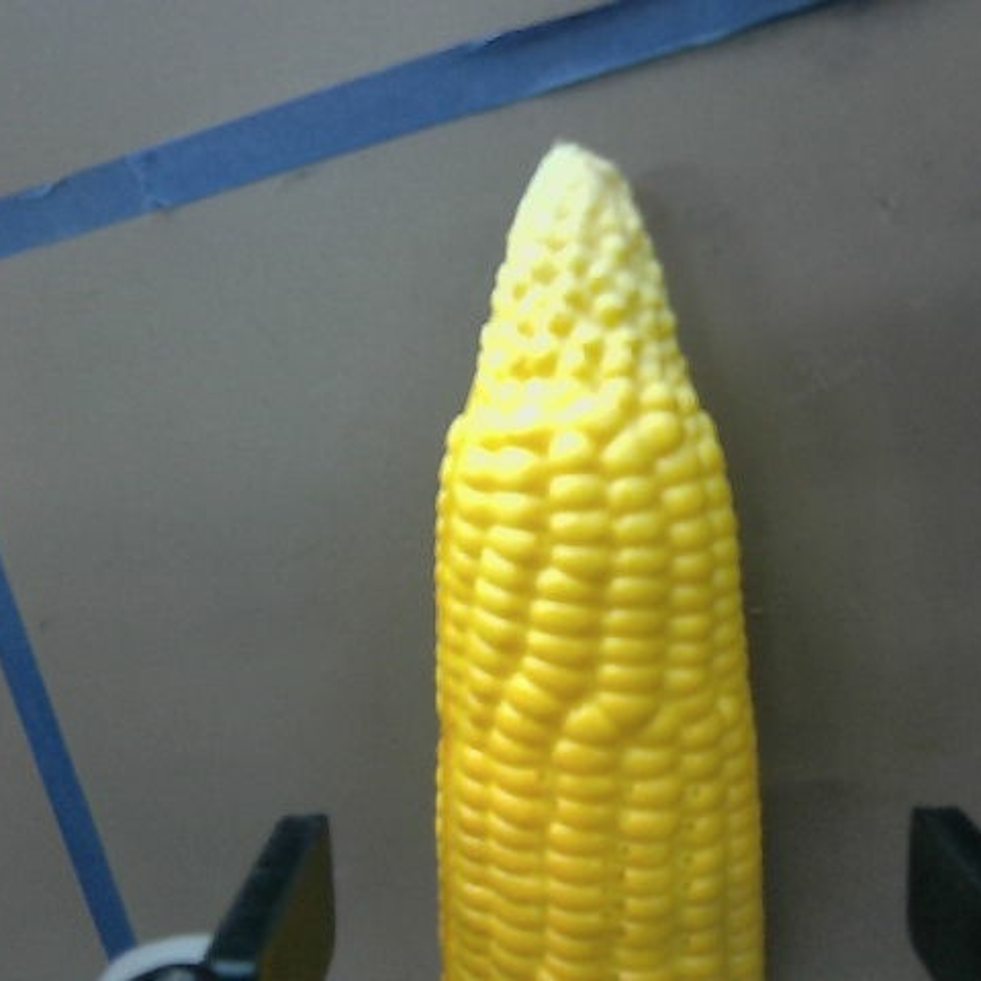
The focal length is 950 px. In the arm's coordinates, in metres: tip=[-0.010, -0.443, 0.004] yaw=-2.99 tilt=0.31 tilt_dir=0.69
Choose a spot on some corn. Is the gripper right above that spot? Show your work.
Corn: pixel (595, 677)
Where the gripper would land: (620, 808)
Gap right in the image ≈ 0.004 m
Gap up in the image ≈ 0.045 m
Image right, in the arm's axes = (cos(yaw), sin(yaw)) = (cos(-2.99), sin(-2.99)) = (-0.989, -0.151)
Image up, in the arm's axes = (-sin(yaw), cos(yaw)) = (0.151, -0.989)
Move = gap right × image right + gap up × image up = 0.004 × (-0.989, -0.151) + 0.045 × (0.151, -0.989) = (0.003, -0.045) m
Goal = tip + move = (-0.010, -0.443) + (0.003, -0.045) = (-0.007, -0.488) m
Distance to move = √(0.003² + (-0.045)²) = 0.045 m
Lined up (within 0.02 m)? 0.045 ≥ 0.02, so no
